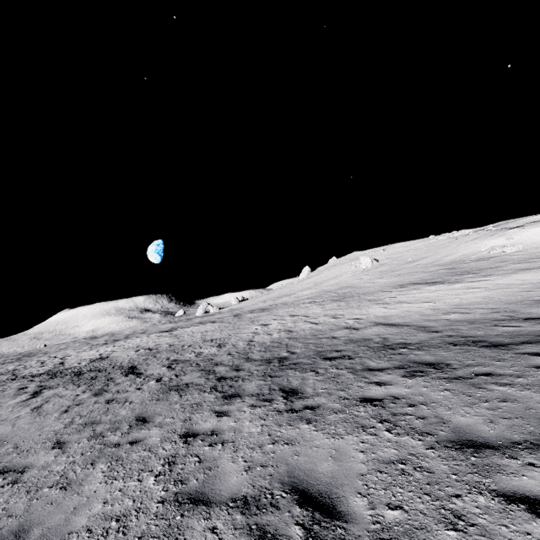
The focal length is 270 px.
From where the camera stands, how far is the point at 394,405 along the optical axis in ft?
18.6

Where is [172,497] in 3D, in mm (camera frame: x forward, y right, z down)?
(4070, -1469, 3428)

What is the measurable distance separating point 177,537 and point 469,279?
26.0 metres

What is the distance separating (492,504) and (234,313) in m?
43.6

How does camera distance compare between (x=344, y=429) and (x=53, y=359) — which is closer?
(x=344, y=429)

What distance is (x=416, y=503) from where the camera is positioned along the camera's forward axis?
126 inches

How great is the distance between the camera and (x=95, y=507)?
4156 mm

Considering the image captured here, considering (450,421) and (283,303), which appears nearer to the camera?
(450,421)

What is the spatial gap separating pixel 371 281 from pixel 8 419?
117ft

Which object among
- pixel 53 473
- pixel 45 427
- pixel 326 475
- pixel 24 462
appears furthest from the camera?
pixel 45 427

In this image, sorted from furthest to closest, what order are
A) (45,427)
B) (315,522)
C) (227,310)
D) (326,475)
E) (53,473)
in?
(227,310)
(45,427)
(53,473)
(326,475)
(315,522)

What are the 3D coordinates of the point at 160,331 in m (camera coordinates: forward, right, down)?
(41.66, -16.86, 9.44)

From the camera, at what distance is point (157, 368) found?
47.4 feet

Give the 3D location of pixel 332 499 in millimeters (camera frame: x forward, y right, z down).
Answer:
(3469, 808, 2954)

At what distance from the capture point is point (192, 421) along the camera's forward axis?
6.73 metres

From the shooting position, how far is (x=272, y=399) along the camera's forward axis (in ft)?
23.7

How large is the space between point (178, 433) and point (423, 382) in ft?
19.5

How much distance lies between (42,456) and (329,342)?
1044cm

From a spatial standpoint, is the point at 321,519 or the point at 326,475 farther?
the point at 326,475

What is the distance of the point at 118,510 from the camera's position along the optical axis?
4008 mm

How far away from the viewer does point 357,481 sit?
3.71 metres

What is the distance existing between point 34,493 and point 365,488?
5.76m

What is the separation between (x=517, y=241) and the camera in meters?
29.9
